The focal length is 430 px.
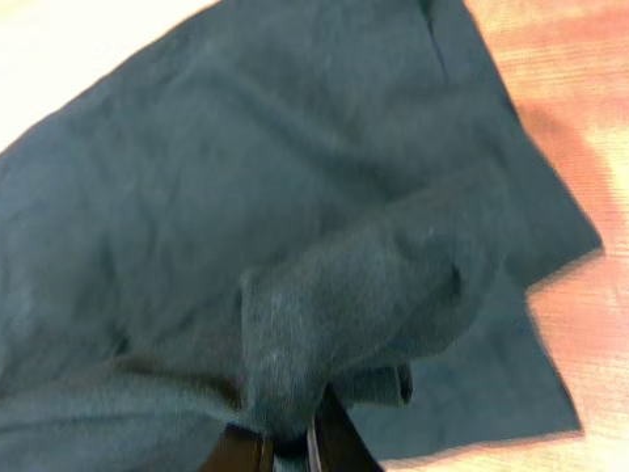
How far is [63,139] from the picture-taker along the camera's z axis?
35.8 centimetres

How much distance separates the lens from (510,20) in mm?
248

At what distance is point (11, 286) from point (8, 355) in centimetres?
6.3

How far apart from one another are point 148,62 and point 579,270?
32.5cm

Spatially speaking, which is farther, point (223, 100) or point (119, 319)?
point (119, 319)

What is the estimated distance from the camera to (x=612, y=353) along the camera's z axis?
0.723 ft

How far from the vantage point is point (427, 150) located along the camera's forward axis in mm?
237

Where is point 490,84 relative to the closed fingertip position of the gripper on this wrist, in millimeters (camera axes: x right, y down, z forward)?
(97, -115, 133)

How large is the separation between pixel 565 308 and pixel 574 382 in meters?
0.038

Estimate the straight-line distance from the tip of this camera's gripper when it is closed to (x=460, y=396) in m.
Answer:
0.179

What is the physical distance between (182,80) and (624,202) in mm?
287

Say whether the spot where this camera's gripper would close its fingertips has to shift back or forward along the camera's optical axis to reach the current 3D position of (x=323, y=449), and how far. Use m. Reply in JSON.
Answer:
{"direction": "back", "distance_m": 0.035}

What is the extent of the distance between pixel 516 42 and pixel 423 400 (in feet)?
0.693

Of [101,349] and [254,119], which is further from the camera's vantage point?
[101,349]

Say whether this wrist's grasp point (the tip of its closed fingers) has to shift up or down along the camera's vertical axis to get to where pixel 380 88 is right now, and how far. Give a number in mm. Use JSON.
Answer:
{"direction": "up", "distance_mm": 122}

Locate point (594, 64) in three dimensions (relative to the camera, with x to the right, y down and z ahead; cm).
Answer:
(15.0, -9.2, 23.1)

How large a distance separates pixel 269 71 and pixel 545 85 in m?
0.166

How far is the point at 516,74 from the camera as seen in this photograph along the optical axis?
24.5 centimetres

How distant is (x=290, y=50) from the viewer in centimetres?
27.8

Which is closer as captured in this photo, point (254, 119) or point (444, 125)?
point (444, 125)

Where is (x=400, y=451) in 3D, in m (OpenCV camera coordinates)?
(0.050, 0.126, 0.250)

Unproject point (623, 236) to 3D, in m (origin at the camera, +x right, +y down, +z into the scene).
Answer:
(0.158, 0.000, 0.222)

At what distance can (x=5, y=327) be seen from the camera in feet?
1.237

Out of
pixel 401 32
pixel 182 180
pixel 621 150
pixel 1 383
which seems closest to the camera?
pixel 621 150

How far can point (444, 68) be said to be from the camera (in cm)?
24.0

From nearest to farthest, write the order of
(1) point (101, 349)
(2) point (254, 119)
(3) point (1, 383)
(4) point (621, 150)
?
1. (4) point (621, 150)
2. (2) point (254, 119)
3. (1) point (101, 349)
4. (3) point (1, 383)

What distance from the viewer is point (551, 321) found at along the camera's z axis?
0.231 metres
